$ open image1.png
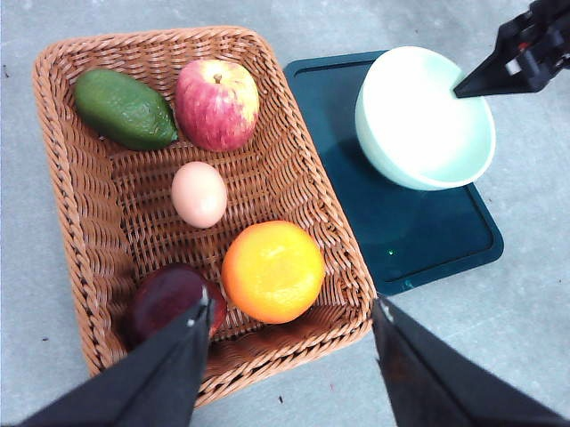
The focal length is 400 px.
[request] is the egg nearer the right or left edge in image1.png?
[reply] left
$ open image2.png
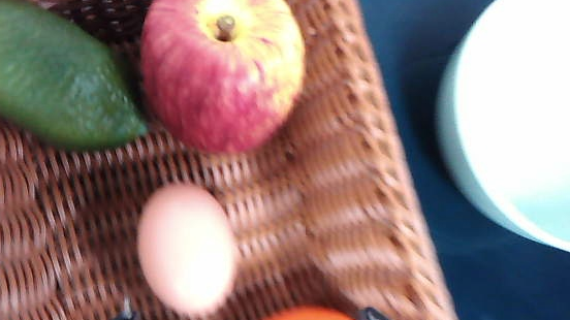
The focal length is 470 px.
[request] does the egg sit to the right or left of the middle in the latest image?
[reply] left
